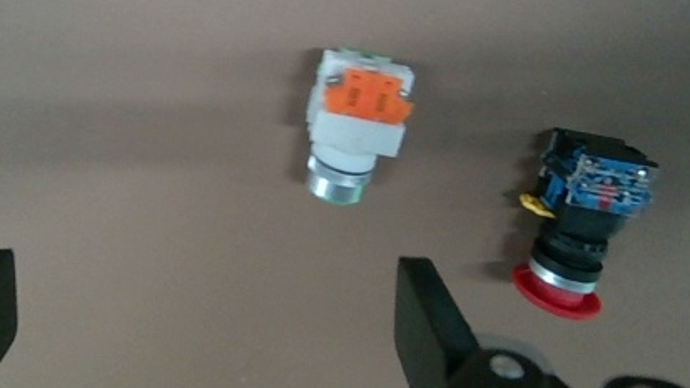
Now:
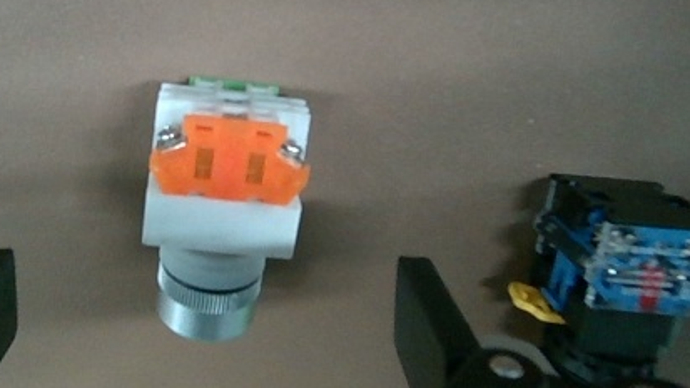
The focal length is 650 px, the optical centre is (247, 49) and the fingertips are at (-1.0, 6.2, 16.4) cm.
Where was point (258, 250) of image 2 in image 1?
[376, 150]
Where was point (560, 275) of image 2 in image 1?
[553, 188]
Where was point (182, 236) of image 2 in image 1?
[335, 138]
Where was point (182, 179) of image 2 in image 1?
[339, 105]
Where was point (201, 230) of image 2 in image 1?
[345, 135]
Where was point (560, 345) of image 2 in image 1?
[548, 231]
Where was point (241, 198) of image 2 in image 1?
[371, 119]
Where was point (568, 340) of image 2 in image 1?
[553, 227]
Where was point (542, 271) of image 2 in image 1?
[542, 187]
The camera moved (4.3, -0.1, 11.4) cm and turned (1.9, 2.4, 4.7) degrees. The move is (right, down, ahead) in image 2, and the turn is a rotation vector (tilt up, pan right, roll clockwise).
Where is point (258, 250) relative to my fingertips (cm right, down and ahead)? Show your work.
Match in image 1: (376, 150)
Lens distortion: small
Corrected for the turn = (376, 150) rotated by (-1.9, -2.4, -4.7) degrees = (357, 162)
Disparity in x = 357 - 258 = 99 px
Pixels from centre = 357 - 247 = 110 px
Depth = (focal length · move right - pixels from centre · move ahead) / disparity = (650 · 4.3 - 110 · 11.4) / 99 = (2795 - 1254) / 99 = 1541 / 99 = 15.6 cm
Right of the camera = (x - centre x) · depth / focal length = (258 - 247) · 15.6 / 650 = 0.3 cm
Down from the camera = (y - centre y) · depth / focal length = (250 - 49) · 15.6 / 650 = 4.8 cm
Offset = (right, down, depth) - fingertips = (0.3, 4.8, 15.6) - (-1.0, 6.2, 16.4) = (1.3, -1.4, -0.8) cm
Is that point where the fingertips would close? maybe
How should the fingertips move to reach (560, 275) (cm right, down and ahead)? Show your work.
Match in image 1: (553, 188)
Lens distortion: small
Corrected for the turn = (553, 188) rotated by (-1.9, -2.4, -4.7) degrees = (533, 184)
Disparity in y = 184 - 275 = -91 px
Pixels from centre = 184 - 49 = 135 px
Depth = (focal length · move down - pixels from centre · move ahead) / disparity = (650 · (-0.1) - 135 · 11.4) / (-91) = (-65 - 1539) / (-91) = -1604 / (-91) = 17.6 cm
Right of the camera = (x - centre x) · depth / focal length = (560 - 247) · 17.6 / 650 = 8.5 cm
Down from the camera = (y - centre y) · depth / focal length = (275 - 49) · 17.6 / 650 = 6.1 cm
Offset = (right, down, depth) - fingertips = (8.5, 6.1, 17.6) - (-1.0, 6.2, 16.4) = (9.5, -0.1, 1.2) cm
Is that point where the fingertips would close? no
